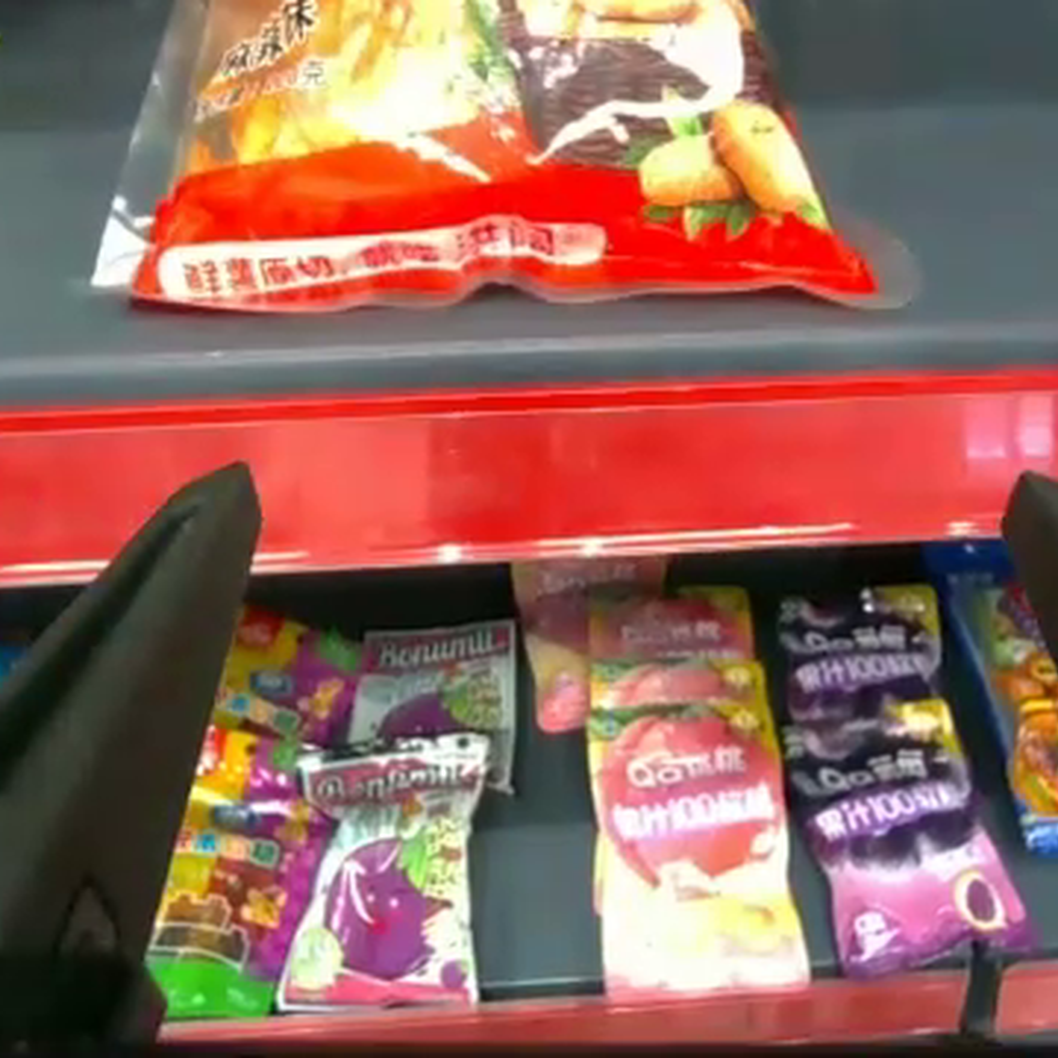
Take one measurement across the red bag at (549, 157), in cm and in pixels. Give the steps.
Physical size ~ 16.4 cm
Edges: (130, 157), (803, 157)
Size in pixels = 803 - 130 = 673 px
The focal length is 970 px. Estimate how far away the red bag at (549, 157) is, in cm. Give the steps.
Distance = focal length * physical size / size in pixels = 970 * 16.4 / 673 = 23.6 cm
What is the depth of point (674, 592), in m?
0.680
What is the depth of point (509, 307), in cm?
22.7
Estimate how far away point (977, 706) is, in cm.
62.7
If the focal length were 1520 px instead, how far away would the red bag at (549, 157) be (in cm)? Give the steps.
Distance = focal length * physical size / size in pixels = 1520 * 16.4 / 673 = 37.0 cm
